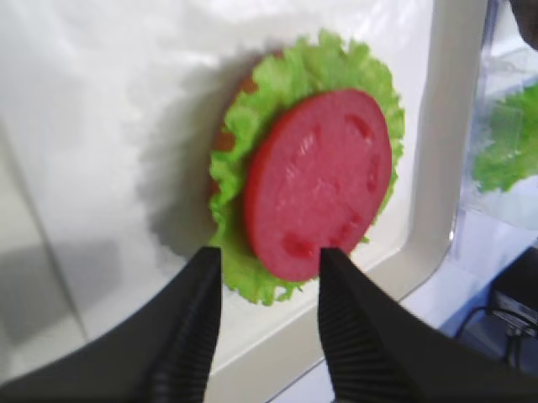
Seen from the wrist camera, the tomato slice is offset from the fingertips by 20 mm to the right.
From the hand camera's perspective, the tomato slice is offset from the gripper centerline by 15 mm up.
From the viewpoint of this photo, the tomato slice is 163 mm away.
